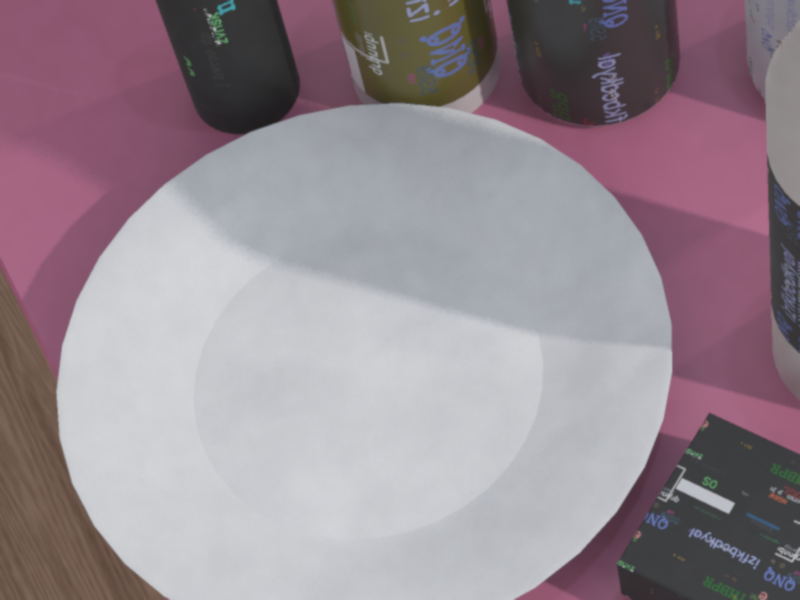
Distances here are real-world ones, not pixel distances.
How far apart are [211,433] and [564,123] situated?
0.709 feet

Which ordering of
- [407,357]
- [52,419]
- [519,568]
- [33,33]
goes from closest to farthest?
1. [519,568]
2. [407,357]
3. [33,33]
4. [52,419]

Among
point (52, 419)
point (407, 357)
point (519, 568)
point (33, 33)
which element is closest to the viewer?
point (519, 568)

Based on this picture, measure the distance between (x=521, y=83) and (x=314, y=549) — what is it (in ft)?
0.808

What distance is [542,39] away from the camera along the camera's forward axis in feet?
3.543

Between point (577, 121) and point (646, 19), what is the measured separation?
71mm

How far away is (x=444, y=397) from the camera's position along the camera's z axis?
1.064m

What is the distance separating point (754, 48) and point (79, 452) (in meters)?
0.341

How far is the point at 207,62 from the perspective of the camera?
3.637 ft

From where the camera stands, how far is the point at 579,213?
108.5 cm

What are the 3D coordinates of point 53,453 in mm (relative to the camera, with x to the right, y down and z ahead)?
(-271, 120, 1961)

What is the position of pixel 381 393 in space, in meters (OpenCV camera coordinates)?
(-0.008, 0.040, 1.069)

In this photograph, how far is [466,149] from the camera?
3.647ft

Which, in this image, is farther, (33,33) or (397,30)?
(33,33)

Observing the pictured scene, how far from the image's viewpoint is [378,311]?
3.578ft

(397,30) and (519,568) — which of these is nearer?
(519,568)

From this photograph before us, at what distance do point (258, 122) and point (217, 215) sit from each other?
0.188ft

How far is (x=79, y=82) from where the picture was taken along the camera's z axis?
1.184 meters

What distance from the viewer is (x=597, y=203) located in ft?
3.554

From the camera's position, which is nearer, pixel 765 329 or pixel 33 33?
pixel 765 329

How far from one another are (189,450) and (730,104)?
11.37 inches

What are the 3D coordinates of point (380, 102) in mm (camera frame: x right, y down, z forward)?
(-9, -90, 1135)

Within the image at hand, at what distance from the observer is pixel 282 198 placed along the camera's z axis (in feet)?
3.673
